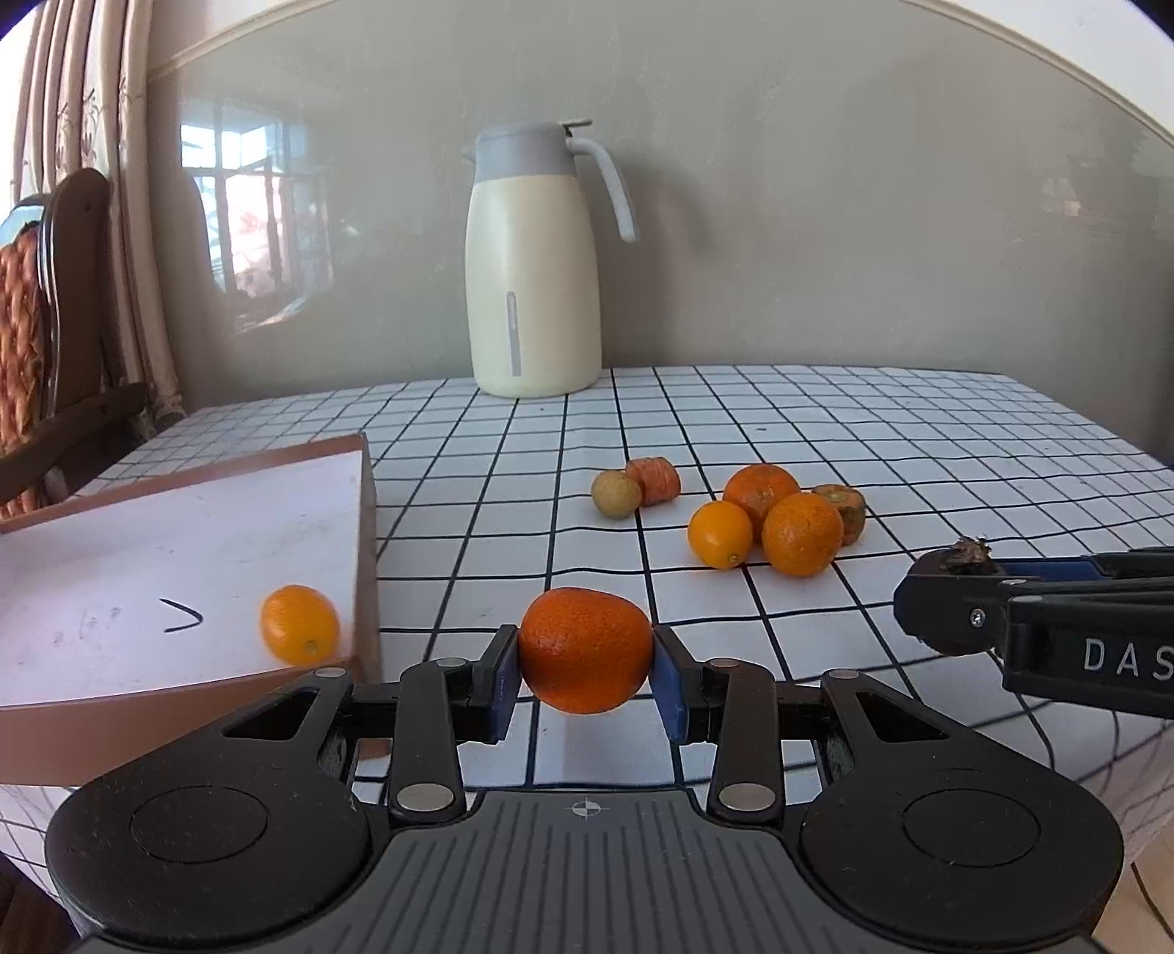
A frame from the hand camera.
Which of the small tan fruit at (616,494) or the orange at (585,649) could a straight wire from the camera reach using the shorter length?
Answer:
the orange
Measuring distance in pixels from the image's bottom edge, which of the kumquat or the cream jug is farther?
Answer:
the cream jug
Scanning the photo from left to right, which object comes up first: the yellow fruit at (720,533) or the cream jug?
Answer:
the cream jug
If the camera rolled a full turn around its lens axis, which side of the image would the kumquat be on, right or left?
Answer:
left
Trading the positions of the kumquat and the cream jug, which of them, the kumquat or the cream jug, moves to the right?
Answer:
the kumquat
If the camera's view of one object were obstructed by the other after lining them up, which would be getting obstructed, the yellow fruit at (720,533) or the orange at (585,649)?
Answer:
the yellow fruit
